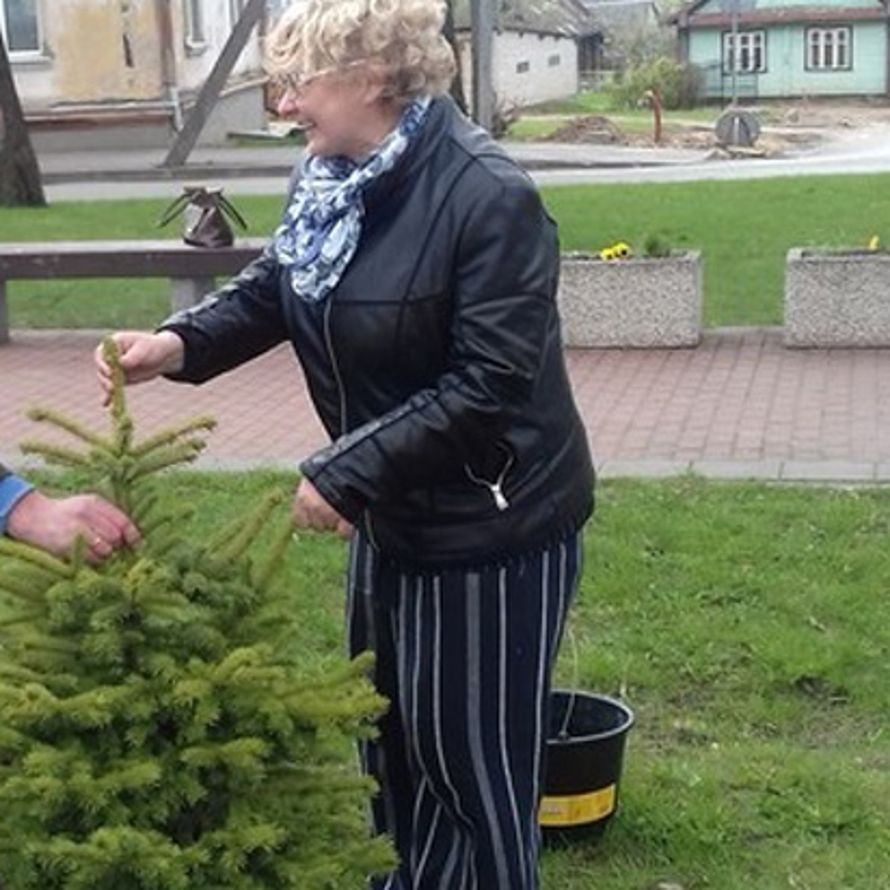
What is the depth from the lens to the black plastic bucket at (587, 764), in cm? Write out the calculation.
Edges: (594, 692), (577, 839)
Real span across the view: about 33.0 cm
Apparent span = sqrt((594 - 577)^2 + (839 - 692)^2) = 148 px
Focal length: about 1850 px
Distance = focal length * real span / apparent span = 1850 * 33.0 / 148 = 412.5 cm
